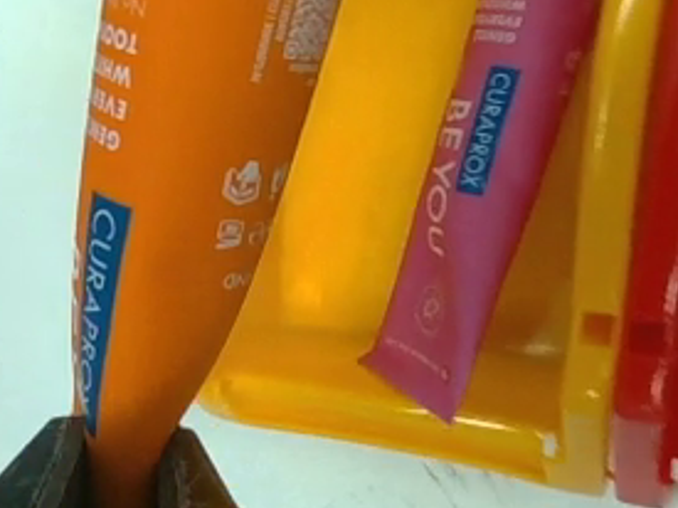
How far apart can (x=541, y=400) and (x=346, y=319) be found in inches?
2.72

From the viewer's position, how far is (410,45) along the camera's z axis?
0.296 m

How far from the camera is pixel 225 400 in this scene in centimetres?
29.4

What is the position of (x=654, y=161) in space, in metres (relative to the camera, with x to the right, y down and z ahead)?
(0.062, -0.018, 0.210)

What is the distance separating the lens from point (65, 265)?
1.168 feet

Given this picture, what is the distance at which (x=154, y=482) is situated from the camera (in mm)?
128

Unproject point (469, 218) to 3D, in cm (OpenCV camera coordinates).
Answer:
(3.2, -0.9, 25.9)

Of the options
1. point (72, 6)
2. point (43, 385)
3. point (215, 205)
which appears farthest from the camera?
point (43, 385)

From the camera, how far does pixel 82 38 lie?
338mm

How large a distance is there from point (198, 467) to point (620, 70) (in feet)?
0.434

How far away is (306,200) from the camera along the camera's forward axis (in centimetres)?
31.3

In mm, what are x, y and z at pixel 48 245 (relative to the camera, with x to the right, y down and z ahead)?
(-110, -4, 357)

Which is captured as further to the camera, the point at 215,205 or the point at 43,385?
the point at 43,385

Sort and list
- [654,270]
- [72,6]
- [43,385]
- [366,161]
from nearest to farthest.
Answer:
[654,270]
[366,161]
[72,6]
[43,385]

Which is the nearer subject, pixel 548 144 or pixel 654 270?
pixel 654 270

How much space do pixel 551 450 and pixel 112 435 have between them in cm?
15.6

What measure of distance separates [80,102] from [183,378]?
23.9 cm

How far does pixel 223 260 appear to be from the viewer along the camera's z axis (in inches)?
4.84

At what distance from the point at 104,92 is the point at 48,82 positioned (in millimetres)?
245

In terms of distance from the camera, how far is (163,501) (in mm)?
109

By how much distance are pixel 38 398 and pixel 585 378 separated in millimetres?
228

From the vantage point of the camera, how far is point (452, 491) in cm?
31.7

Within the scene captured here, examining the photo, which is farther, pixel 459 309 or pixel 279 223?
pixel 279 223
